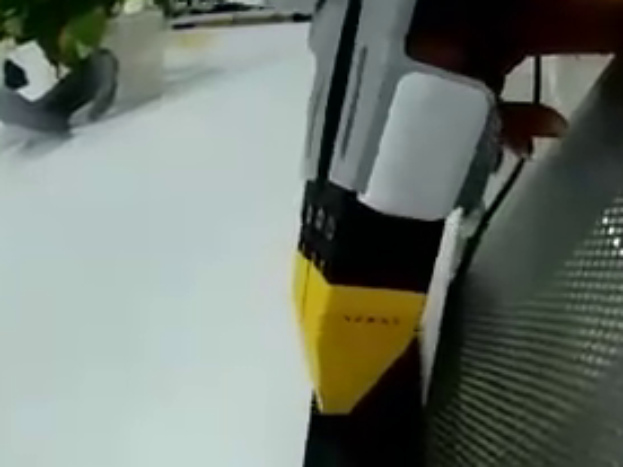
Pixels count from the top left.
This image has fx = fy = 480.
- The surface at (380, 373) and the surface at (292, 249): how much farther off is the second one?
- 137 mm
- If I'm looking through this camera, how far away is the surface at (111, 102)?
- 576 mm
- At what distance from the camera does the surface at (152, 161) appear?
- 397 mm
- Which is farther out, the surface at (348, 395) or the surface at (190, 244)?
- the surface at (190, 244)
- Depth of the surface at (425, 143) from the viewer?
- 95 mm
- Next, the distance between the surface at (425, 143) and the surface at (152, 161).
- 345 mm
